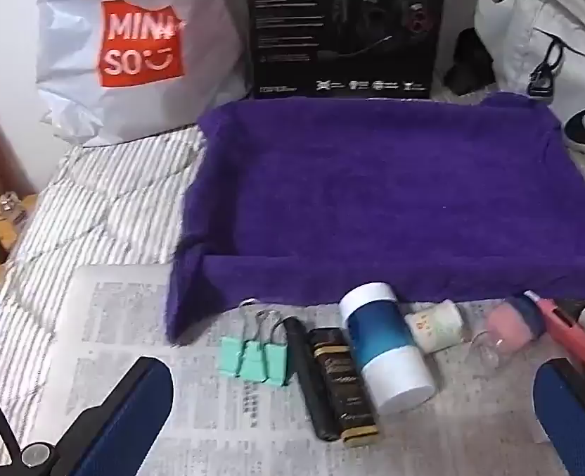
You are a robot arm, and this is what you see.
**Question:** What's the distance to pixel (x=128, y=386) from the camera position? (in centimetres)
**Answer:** Approximately 9 centimeters

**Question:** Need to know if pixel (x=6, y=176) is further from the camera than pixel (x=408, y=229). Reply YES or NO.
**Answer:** YES

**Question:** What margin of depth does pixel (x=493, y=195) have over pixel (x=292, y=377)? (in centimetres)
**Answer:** Approximately 9 centimeters

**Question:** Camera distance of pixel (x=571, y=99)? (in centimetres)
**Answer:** Approximately 36 centimeters

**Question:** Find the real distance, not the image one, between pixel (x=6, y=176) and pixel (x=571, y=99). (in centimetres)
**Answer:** Approximately 90 centimeters

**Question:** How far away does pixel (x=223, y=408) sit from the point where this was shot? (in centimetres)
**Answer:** Approximately 25 centimeters

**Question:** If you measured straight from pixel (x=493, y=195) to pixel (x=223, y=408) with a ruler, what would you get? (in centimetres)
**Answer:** Approximately 29 centimeters

